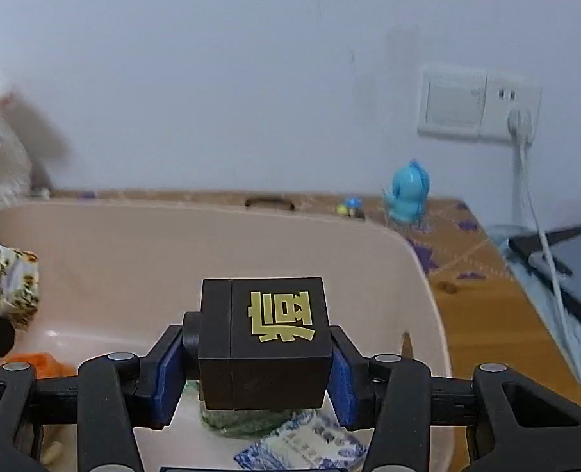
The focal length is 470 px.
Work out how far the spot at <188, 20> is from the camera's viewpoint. Approximately 20.4 in.
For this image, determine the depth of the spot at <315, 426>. 10.4 in or so.
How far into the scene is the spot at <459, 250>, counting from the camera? Around 20.0 in.
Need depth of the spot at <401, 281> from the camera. Somewhere near 10.5 in.
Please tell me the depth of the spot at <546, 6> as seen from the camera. I'd say 19.9 in.
